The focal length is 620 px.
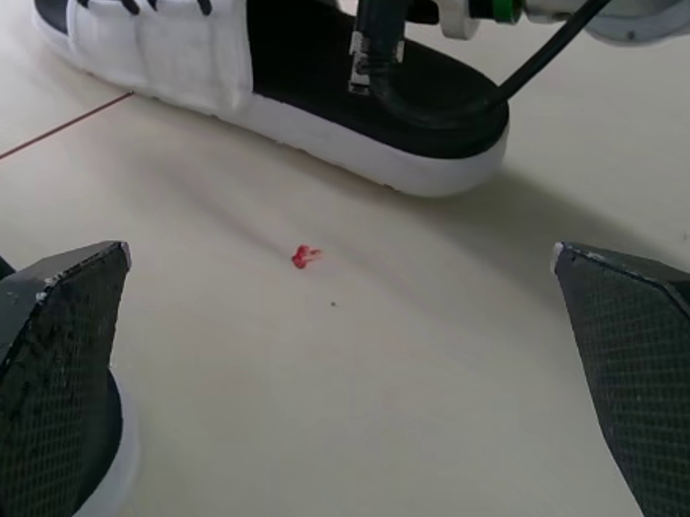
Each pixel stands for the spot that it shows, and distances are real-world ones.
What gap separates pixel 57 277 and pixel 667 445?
0.075 metres

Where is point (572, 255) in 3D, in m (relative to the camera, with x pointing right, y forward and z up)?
(0.036, 0.101, 0.001)

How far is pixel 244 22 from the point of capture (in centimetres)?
24.2

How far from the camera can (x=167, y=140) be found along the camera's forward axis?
0.883ft

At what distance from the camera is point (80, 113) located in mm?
270

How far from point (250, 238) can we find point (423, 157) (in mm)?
76

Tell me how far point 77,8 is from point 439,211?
0.607 ft

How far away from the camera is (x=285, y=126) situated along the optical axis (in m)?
0.262

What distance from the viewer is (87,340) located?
3.15 inches

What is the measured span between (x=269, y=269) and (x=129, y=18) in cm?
12.6

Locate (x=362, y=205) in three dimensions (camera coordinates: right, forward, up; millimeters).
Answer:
(7, 268, 23)

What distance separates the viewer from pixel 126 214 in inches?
9.43

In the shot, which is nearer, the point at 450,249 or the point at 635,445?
the point at 635,445

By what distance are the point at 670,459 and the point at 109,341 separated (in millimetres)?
75

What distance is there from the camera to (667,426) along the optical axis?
77 mm

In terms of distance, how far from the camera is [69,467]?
0.245 feet

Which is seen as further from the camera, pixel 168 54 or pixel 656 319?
pixel 168 54

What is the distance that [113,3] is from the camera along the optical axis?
251mm

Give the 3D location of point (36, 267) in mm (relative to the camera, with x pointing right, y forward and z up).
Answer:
(-40, 78, -1)
